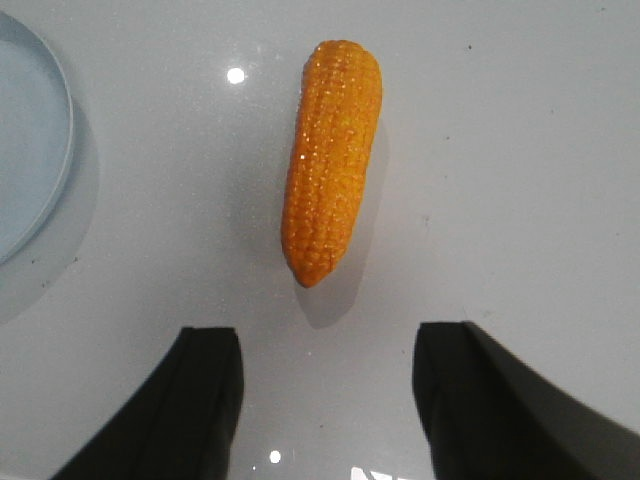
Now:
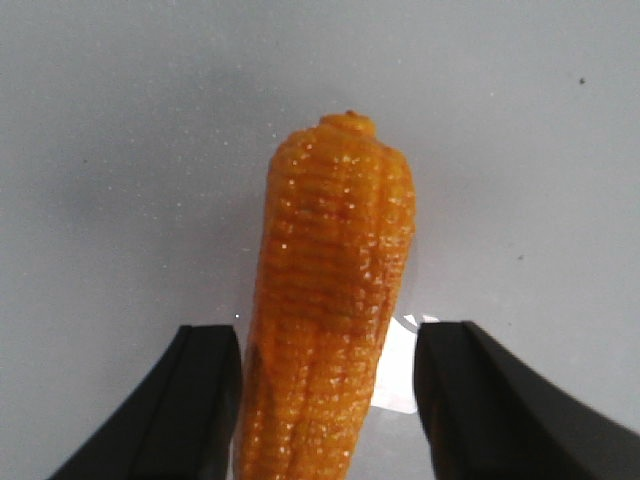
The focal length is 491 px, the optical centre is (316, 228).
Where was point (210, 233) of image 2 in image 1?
[265, 127]
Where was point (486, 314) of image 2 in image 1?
[432, 170]
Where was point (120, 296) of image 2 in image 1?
[209, 163]
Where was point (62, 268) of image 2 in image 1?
[176, 147]
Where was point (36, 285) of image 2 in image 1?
[159, 157]
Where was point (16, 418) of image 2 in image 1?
[134, 239]
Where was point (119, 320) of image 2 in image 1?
[208, 177]
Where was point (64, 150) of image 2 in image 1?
[184, 85]
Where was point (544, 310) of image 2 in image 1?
[467, 168]
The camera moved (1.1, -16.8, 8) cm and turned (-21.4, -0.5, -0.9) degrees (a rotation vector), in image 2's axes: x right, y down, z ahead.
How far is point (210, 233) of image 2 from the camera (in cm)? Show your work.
In image 1: (265, 127)
Lens distortion: small
Corrected for the turn = (265, 127) rotated by (21.4, 0.5, 0.9) degrees = (265, -92)
Parallax in y = -92 - 233 = -325 px
Pixels from centre = -92 - 228 = -320 px
Depth = (focal length × move down - pixels from centre × move ahead) / parallax = (491 × (-16.8) - (-320) × 8) / (-325) = (-8248.8 - (-2560)) / (-325) = -5688.8 / (-325) = 17.5 cm
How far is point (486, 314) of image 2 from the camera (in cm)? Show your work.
In image 1: (432, 170)
Lens distortion: small
Corrected for the turn = (432, 170) rotated by (21.4, 0.5, 0.9) degrees = (454, -33)
Parallax in y = -33 - 314 = -347 px
Pixels from centre = -33 - 228 = -261 px
Depth = (focal length × move down - pixels from centre × move ahead) / parallax = (491 × (-16.8) - (-261) × 8) / (-347) = (-8248.8 - (-2088)) / (-347) = -6160.8 / (-347) = 17.8 cm
